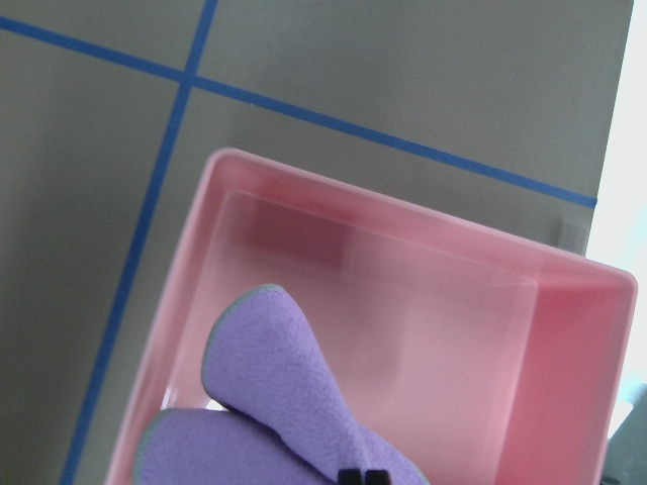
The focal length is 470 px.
Which is closer to where the photo was taken from, the spot at x=256, y=361 or the spot at x=438, y=167? Answer: spot at x=256, y=361
What's the distance from my viewpoint to the spot at x=55, y=208 in centimeters? Answer: 36.7
Has the spot at x=552, y=360 got more than 70 cm of space between it and the camera? Answer: no
How much distance separates the camera from the spot at x=382, y=431 in centimeters? Answer: 40.3
